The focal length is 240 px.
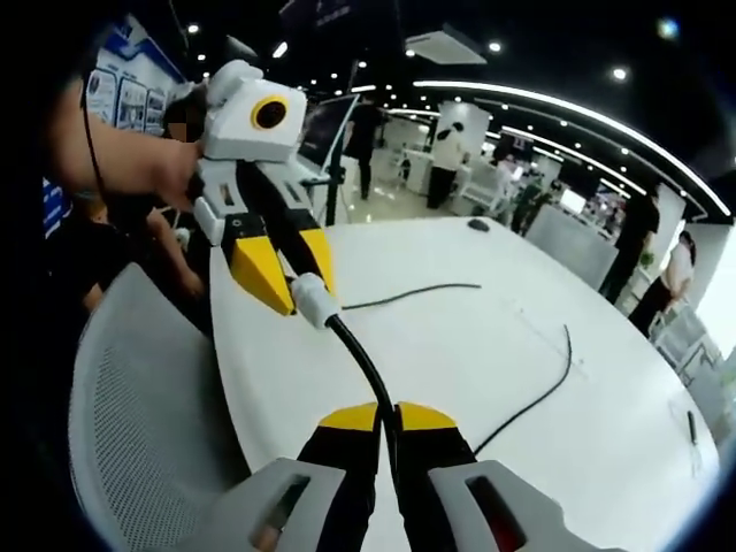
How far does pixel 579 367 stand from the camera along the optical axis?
1.238 feet

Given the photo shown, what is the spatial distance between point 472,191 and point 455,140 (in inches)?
34.35

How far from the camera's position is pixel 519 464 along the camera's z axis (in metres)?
0.220

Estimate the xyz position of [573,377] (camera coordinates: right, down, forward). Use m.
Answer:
(0.401, 0.190, 0.354)

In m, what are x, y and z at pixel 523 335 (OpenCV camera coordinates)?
(0.308, 0.105, 0.443)

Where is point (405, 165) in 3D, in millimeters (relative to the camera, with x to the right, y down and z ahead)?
(505, -2261, 4145)

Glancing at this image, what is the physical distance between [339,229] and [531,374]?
60.3cm

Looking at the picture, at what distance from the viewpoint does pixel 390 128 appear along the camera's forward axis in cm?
512.2

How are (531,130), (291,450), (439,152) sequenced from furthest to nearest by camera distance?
(531,130) > (439,152) > (291,450)

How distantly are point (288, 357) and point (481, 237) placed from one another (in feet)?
2.666

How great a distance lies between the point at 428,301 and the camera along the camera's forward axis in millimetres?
482

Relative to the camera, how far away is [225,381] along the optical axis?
0.260 m

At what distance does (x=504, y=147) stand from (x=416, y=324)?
3.522 m

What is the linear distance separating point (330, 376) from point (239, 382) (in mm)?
126

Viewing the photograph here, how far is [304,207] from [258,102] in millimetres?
90

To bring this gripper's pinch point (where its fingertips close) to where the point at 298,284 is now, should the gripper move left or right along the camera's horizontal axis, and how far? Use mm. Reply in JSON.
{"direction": "left", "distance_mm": 48}

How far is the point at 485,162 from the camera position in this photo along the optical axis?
8.493 ft

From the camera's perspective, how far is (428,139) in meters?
4.898

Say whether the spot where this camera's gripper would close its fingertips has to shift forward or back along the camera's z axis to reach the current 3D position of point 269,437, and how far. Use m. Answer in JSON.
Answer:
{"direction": "forward", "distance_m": 0.093}

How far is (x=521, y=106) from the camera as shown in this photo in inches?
141.93

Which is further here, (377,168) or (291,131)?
(377,168)

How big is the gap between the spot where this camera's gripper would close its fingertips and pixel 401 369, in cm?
22.4

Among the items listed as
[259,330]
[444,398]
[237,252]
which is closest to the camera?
[237,252]

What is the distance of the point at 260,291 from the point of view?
126 millimetres

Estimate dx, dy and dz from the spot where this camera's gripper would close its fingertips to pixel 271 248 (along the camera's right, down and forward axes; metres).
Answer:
(-0.065, -0.083, 0.004)

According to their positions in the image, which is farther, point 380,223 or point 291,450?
point 380,223

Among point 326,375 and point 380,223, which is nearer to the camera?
point 326,375
